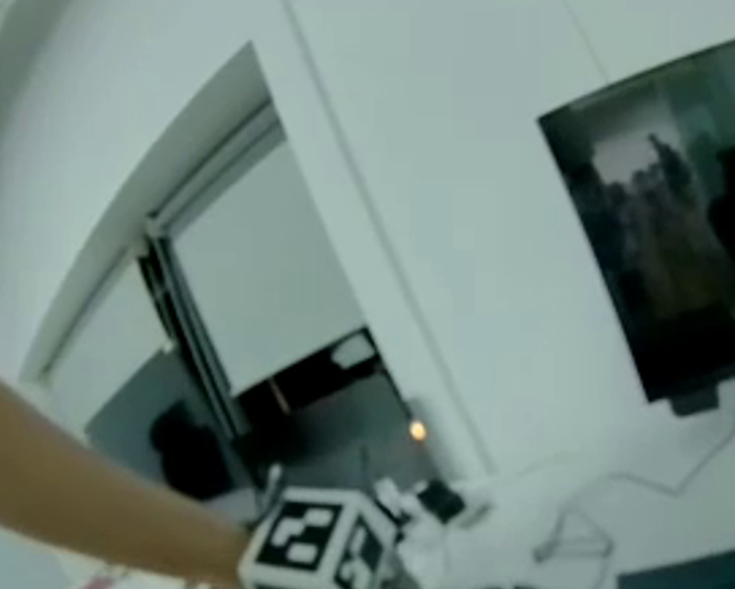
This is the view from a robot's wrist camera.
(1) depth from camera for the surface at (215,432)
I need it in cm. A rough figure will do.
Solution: 70 cm.
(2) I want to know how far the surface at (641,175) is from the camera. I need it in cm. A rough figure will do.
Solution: 38 cm.
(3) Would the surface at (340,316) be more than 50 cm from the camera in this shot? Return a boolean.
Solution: True
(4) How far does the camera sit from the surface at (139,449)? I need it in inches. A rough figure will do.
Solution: 35 in.
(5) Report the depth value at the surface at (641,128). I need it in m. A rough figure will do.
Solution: 0.37 m.
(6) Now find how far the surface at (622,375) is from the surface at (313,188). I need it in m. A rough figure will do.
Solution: 0.69 m.
